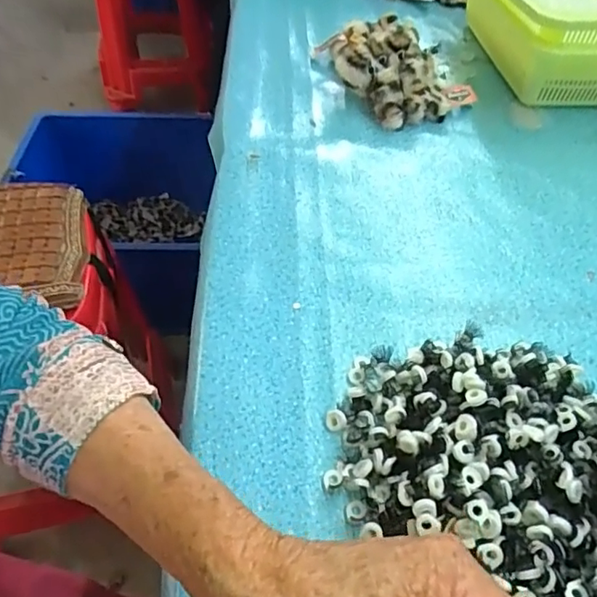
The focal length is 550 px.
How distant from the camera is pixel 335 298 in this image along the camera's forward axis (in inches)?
16.04

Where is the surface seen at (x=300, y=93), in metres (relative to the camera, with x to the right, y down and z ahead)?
(0.003, -0.218, 0.585)

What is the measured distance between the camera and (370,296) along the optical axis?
411 mm

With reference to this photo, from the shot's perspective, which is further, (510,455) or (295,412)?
(295,412)

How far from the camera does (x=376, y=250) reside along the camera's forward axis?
0.444 metres

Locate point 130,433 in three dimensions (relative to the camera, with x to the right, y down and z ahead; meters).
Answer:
(-0.076, 0.061, 0.257)

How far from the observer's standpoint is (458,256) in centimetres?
44.1

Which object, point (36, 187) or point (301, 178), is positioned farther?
point (36, 187)

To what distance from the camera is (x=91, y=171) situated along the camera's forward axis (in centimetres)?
143.4

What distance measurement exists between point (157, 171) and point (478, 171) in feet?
3.625

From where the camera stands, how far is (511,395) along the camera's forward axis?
33.3cm

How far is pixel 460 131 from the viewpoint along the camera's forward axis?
1.807ft

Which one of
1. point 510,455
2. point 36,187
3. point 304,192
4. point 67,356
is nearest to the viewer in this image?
point 67,356

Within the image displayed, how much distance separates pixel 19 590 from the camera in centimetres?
40.3

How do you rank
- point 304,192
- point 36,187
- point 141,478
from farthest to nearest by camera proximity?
point 36,187 → point 304,192 → point 141,478

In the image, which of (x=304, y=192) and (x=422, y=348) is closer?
(x=422, y=348)

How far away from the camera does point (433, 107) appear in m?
0.553

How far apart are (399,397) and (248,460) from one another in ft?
0.323

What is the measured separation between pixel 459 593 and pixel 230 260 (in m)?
0.287

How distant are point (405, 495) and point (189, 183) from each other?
1.311 m

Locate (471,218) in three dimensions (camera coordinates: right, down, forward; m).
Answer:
(0.149, -0.069, 0.470)

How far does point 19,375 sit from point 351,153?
35.8cm

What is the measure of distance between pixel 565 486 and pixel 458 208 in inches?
10.06
